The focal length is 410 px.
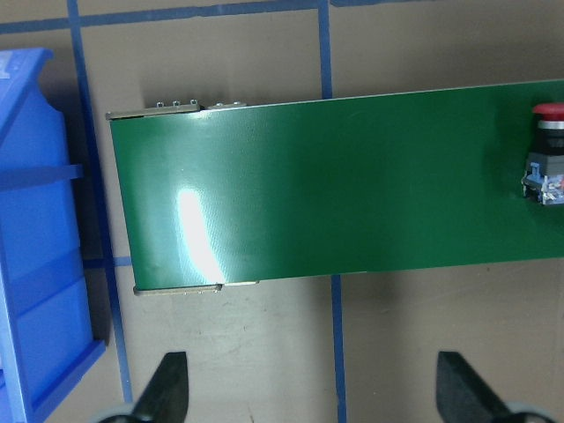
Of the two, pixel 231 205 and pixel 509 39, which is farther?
pixel 509 39

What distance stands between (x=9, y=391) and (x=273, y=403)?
26.1cm

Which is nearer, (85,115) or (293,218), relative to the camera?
(293,218)

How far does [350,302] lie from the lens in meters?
0.440

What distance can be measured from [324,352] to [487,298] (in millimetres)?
184

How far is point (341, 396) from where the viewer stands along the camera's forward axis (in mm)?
458

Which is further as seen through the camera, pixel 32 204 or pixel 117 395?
pixel 117 395

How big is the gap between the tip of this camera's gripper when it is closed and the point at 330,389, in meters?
0.331

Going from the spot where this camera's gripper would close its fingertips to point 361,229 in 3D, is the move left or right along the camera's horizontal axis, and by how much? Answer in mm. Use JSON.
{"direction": "right", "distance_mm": 55}

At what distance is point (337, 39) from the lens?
1.289 feet

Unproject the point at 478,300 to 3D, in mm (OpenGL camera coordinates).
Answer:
(208, -94, -438)

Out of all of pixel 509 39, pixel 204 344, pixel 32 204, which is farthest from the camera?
pixel 204 344

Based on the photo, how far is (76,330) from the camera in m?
0.409

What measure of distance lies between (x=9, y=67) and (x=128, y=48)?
10.4cm

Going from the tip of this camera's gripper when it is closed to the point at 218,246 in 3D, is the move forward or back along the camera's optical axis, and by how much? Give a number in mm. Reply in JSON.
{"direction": "forward", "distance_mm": 198}

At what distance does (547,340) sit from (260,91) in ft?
1.335

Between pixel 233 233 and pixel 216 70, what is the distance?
0.541ft

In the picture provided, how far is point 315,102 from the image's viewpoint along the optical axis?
1.103 feet

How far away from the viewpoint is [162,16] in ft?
1.284

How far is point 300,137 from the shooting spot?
0.342 metres

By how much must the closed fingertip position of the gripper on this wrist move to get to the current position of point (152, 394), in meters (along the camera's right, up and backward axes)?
(-0.050, 0.006, 0.044)

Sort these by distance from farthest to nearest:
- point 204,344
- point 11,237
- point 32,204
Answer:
point 204,344, point 32,204, point 11,237

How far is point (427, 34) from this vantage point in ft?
1.284

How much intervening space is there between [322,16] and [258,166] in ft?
0.542

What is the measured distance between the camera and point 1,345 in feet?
0.993

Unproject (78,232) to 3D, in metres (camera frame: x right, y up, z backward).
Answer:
(-0.216, -0.020, -0.429)

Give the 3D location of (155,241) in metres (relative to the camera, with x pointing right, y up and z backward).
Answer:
(-0.113, -0.024, -0.358)
